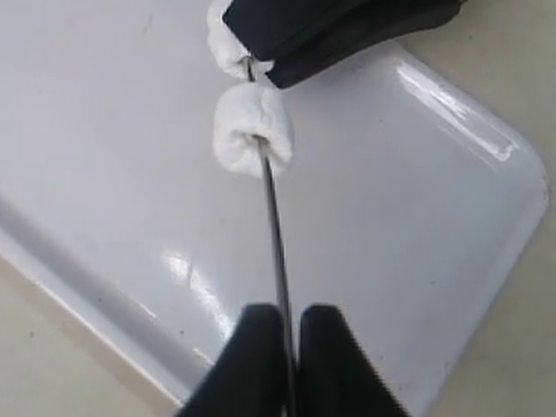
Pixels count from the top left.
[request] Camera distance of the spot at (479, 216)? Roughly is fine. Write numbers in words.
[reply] thirty-two centimetres
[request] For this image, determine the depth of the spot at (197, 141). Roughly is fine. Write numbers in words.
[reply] thirty-one centimetres
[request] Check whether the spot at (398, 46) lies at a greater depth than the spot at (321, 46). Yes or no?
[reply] yes
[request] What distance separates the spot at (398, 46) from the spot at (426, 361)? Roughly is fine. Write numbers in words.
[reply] fifteen centimetres
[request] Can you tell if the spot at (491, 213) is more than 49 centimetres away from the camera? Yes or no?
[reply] no
